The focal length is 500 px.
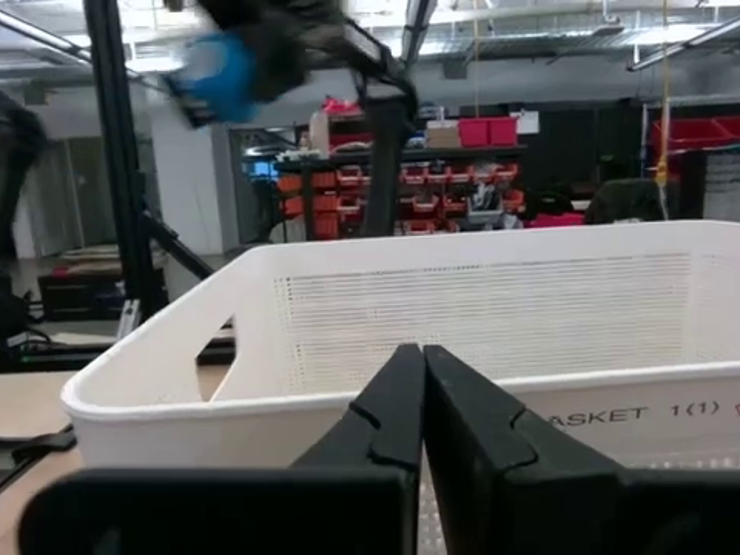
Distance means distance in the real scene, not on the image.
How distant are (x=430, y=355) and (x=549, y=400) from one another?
0.04 m

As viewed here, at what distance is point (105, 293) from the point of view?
142.61 inches

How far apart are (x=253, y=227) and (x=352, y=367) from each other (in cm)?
477.7

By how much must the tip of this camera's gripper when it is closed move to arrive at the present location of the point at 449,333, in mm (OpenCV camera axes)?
(53, 26, 290)

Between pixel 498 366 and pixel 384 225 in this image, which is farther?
pixel 384 225

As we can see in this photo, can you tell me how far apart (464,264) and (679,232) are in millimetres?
172

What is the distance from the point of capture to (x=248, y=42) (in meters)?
0.41

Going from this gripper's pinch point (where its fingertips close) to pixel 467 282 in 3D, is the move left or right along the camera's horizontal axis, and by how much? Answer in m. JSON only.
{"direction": "right", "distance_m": 0.067}

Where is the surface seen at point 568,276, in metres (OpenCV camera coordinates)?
(0.157, -0.001, 0.396)

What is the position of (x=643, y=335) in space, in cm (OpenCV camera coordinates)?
(22.1, 4.7, 40.1)

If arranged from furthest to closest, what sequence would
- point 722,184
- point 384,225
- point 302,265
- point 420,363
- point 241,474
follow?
1. point 722,184
2. point 384,225
3. point 302,265
4. point 420,363
5. point 241,474

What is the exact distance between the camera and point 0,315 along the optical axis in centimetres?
76.2

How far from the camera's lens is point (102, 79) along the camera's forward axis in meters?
0.67

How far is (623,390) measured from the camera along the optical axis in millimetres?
116

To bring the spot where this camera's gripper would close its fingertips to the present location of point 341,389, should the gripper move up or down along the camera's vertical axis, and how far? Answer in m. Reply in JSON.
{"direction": "down", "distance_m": 0.070}

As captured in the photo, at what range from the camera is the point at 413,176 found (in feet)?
7.31

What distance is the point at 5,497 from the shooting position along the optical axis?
459mm

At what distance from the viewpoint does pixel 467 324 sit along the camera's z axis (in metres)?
0.40

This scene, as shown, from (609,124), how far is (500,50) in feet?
4.70

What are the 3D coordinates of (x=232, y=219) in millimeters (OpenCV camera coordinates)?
(-1387, -579, 5000)

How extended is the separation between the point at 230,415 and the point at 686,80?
215.29 inches

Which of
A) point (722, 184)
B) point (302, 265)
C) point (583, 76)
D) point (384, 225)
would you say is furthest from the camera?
point (583, 76)

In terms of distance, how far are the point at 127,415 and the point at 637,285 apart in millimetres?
395

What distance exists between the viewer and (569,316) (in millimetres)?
400

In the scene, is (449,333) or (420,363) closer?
(420,363)

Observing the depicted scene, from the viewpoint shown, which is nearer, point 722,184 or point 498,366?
point 498,366

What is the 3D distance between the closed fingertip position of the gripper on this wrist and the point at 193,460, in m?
0.06
